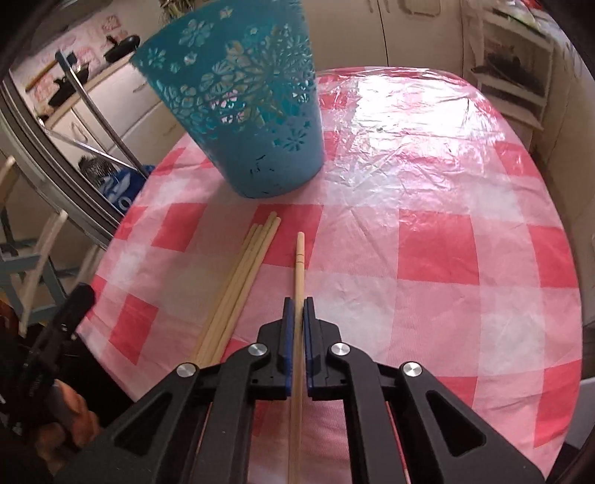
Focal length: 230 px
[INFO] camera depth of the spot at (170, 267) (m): 0.18
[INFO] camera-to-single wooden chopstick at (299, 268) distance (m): 0.15
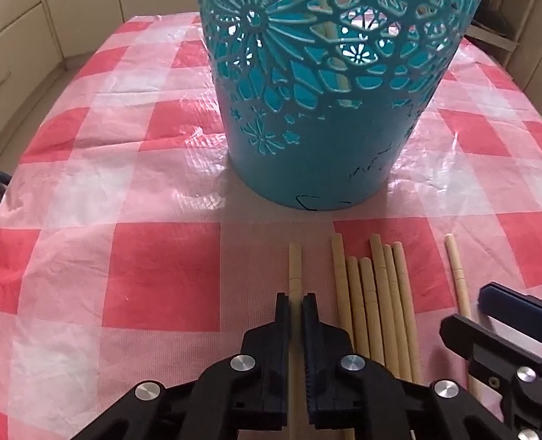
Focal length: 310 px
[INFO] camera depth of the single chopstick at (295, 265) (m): 0.14
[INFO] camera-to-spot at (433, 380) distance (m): 0.11
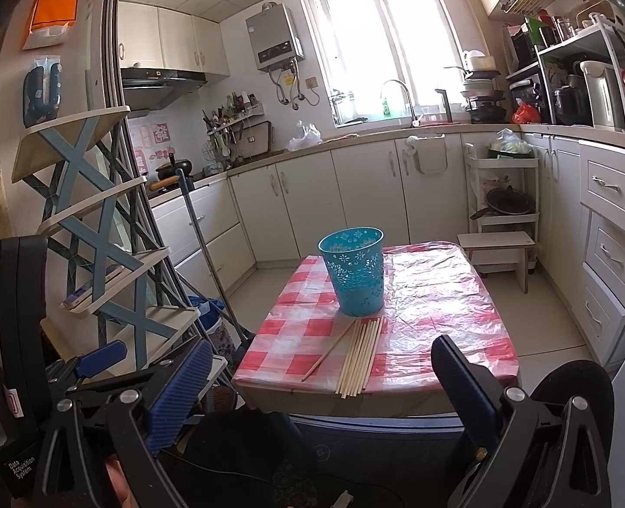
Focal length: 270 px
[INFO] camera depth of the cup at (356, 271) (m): 0.50
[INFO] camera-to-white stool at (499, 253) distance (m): 1.04
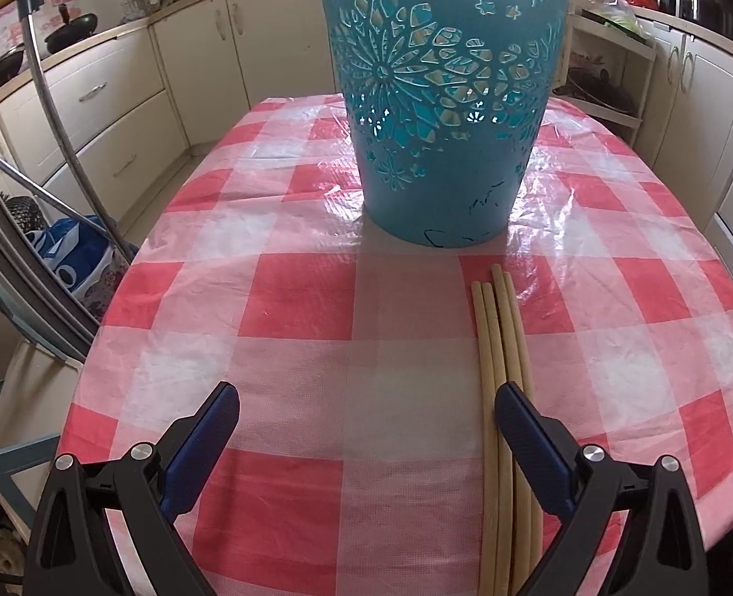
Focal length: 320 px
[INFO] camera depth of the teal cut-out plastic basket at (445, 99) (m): 0.11
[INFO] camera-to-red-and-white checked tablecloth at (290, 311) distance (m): 0.16
